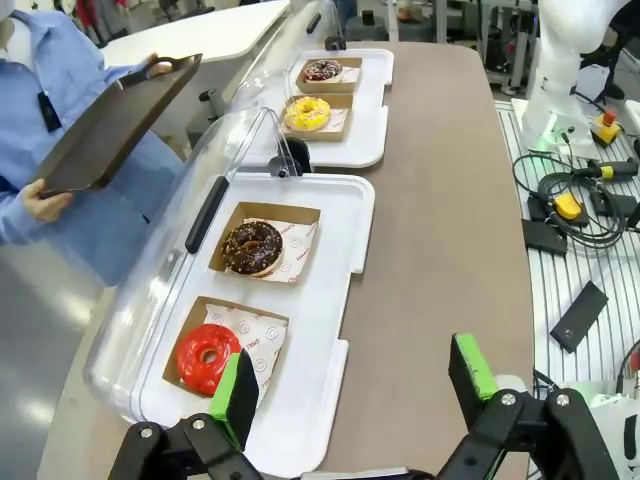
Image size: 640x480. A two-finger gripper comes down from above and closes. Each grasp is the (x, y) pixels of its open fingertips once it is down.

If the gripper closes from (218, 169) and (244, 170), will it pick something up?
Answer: No

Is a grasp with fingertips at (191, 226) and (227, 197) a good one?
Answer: No

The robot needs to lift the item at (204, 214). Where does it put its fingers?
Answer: [[195, 213], [221, 215]]

